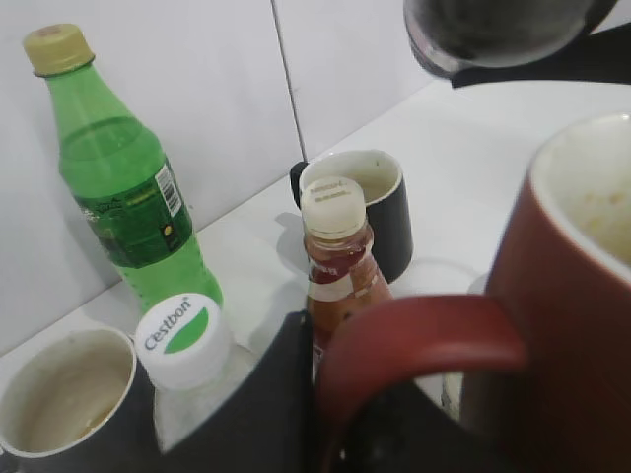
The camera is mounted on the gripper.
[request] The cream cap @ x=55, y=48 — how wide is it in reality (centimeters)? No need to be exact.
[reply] approx. 3 centimeters
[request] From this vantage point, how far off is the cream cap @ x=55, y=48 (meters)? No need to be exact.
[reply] approx. 0.24 meters
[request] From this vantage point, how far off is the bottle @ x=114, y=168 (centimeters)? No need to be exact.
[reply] approx. 28 centimeters
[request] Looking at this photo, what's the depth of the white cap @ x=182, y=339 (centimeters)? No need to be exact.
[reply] approx. 17 centimeters
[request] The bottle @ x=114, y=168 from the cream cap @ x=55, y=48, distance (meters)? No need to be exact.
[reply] approx. 0.07 meters
